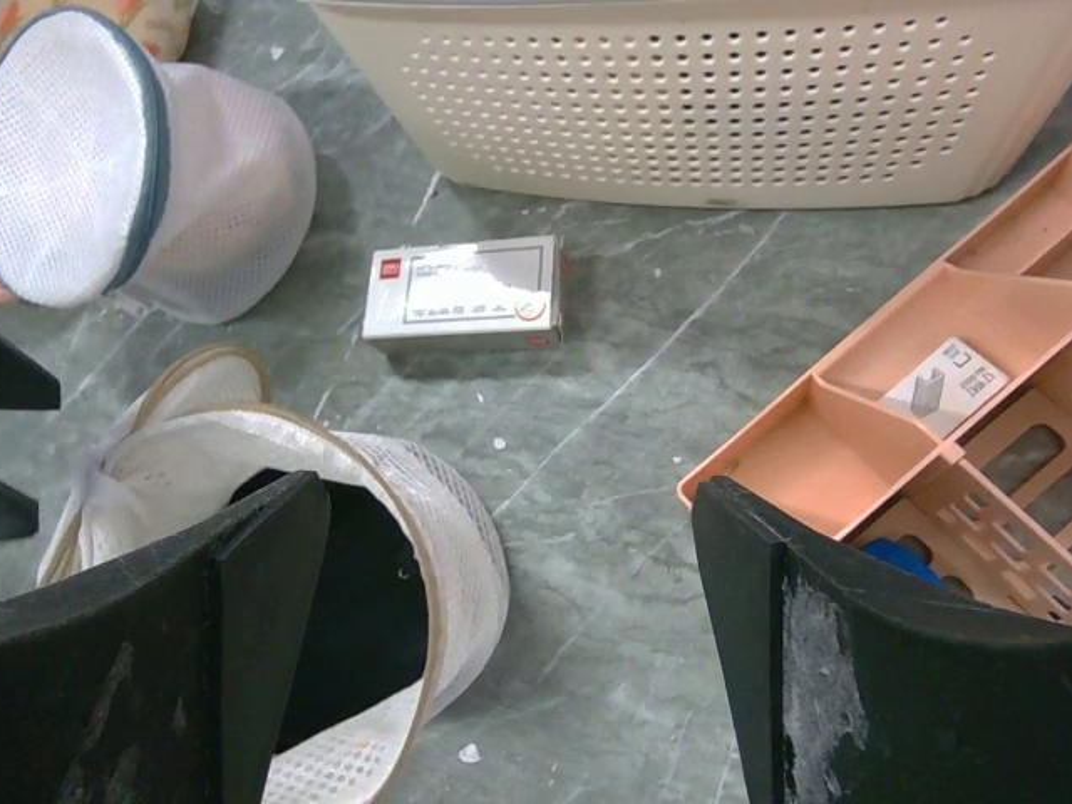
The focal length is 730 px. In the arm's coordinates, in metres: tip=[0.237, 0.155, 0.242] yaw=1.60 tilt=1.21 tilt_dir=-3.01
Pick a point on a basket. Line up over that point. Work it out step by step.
Basket: at (793, 104)
Going straight down, the gripper lands at: (649, 582)
Error right in the image ≈ 0.083 m
Error up in the image ≈ 0.187 m
Image right, in the arm's axes = (cos(yaw), sin(yaw)) = (cos(1.60), sin(1.60)) = (-0.029, 1.000)
Image up, in the arm's axes = (-sin(yaw), cos(yaw)) = (-1.000, -0.029)
Move = error right × image right + error up × image up = 0.083 × (-0.029, 1.000) + 0.187 × (-1.000, -0.029) = (-0.189, 0.078) m
New position = tip + move = (0.237, 0.155) + (-0.189, 0.078) = (0.048, 0.233) m
Length of the move = √((-0.189)² + 0.078²) = 0.204 m
Lined up before the move (within 0.02 m)? 0.204 ≥ 0.02, so no
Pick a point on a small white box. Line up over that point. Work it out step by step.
Small white box: at (458, 297)
Going straight down, the gripper lands at: (649, 582)
Error right in the image ≈ -0.093 m
Error up in the image ≈ 0.152 m
Image right, in the arm's axes = (cos(yaw), sin(yaw)) = (cos(1.60), sin(1.60)) = (-0.029, 1.000)
Image up, in the arm's axes = (-sin(yaw), cos(yaw)) = (-1.000, -0.029)
Move = error right × image right + error up × image up = -0.093 × (-0.029, 1.000) + 0.152 × (-1.000, -0.029) = (-0.149, -0.097) m
New position = tip + move = (0.237, 0.155) + (-0.149, -0.097) = (0.088, 0.058) m
Length of the move = √((-0.149)² + (-0.097)²) = 0.178 m
Lined up before the move (within 0.02 m)? 0.178 ≥ 0.02, so no
